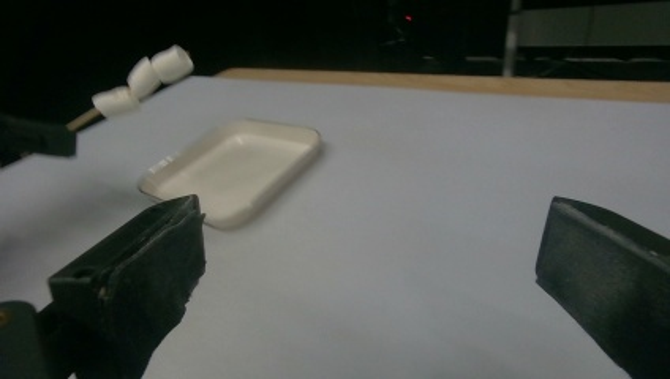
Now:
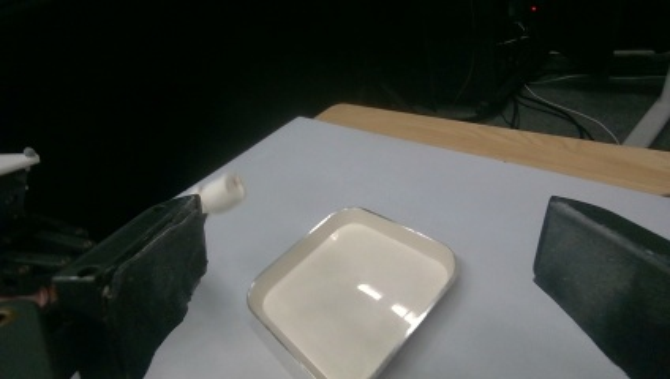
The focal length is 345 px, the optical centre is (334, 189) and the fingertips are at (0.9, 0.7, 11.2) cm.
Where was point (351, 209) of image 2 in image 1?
[238, 122]
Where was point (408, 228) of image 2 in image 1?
[288, 126]
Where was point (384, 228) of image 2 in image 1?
[269, 132]
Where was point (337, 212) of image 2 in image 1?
[223, 125]
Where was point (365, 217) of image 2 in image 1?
[252, 127]
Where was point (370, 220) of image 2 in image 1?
[256, 129]
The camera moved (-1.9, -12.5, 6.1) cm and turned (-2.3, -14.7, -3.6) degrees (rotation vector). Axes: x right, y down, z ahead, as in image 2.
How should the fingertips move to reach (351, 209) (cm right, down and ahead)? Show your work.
Match in image 1: (238, 122)
Lens distortion: small
Corrected for the turn = (238, 122) rotated by (2.3, 14.7, 3.6) degrees = (333, 107)
Parallax in y = 107 − 209 = -102 px
Pixels from centre = 107 − 189 = -82 px
Depth = (focal length × move down − pixels from centre × move ahead) / parallax = (345 × (-12.5) − (-82) × 6.1) / (-102) = (-4312.5 − (-500.2)) / (-102) = -3812.3 / (-102) = 37.4 cm
Right of the camera = (x − centre x) × depth / focal length = (351 − 334) × 37.4 / 345 = 1.8 cm
Down from the camera = (y − centre y) × depth / focal length = (209 − 189) × 37.4 / 345 = 2.2 cm
Offset = (right, down, depth) − fingertips = (1.8, 2.2, 37.4) − (0.9, 0.7, 11.2) = (0.9, 1.5, 26.2) cm
Would the fingertips close on that exact spot? no
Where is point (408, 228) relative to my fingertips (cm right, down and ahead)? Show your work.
Match in image 1: (288, 126)
Lens distortion: small
Corrected for the turn = (288, 126) rotated by (2.3, 14.7, 3.6) degrees = (381, 111)
Parallax in y = 111 − 228 = -117 px
Pixels from centre = 111 − 189 = -78 px
Depth = (focal length × move down − pixels from centre × move ahead) / parallax = (345 × (-12.5) − (-78) × 6.1) / (-117) = (-4312.5 − (-475.8)) / (-117) = -3836.7 / (-117) = 32.8 cm
Right of the camera = (x − centre x) × depth / focal length = (408 − 334) × 32.8 / 345 = 7.0 cm
Down from the camera = (y − centre y) × depth / focal length = (228 − 189) × 32.8 / 345 = 3.7 cm
Offset = (right, down, depth) − fingertips = (7.0, 3.7, 32.8) − (0.9, 0.7, 11.2) = (6.1, 3.0, 21.6) cm
Would the fingertips close on that exact spot? no
